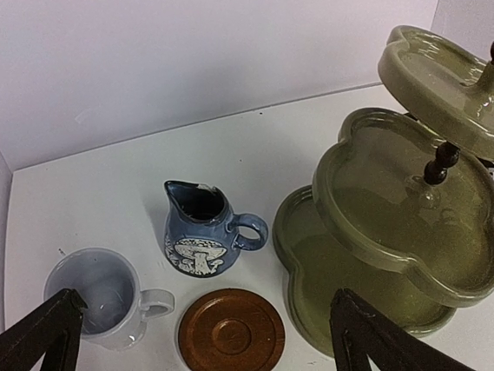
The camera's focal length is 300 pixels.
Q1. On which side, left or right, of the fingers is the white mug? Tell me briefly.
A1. Left, as far as I can tell.

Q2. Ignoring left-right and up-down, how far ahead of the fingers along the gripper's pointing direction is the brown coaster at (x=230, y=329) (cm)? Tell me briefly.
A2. 10.9 cm.

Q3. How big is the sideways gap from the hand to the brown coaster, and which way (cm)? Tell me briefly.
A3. Looks like 2.4 cm to the right.

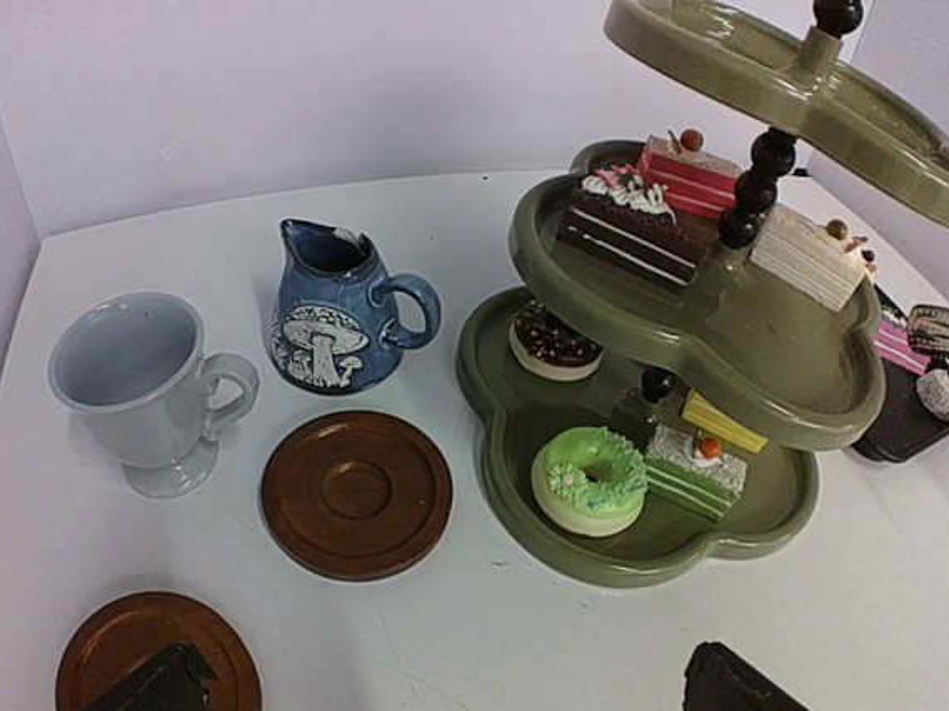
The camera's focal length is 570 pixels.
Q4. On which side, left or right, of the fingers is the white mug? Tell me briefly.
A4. Left, as far as I can tell.

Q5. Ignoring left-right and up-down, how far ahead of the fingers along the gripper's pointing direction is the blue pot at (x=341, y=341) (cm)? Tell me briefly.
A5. 26.5 cm.

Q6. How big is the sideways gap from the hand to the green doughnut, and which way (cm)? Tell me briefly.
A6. Looks like 8.2 cm to the right.

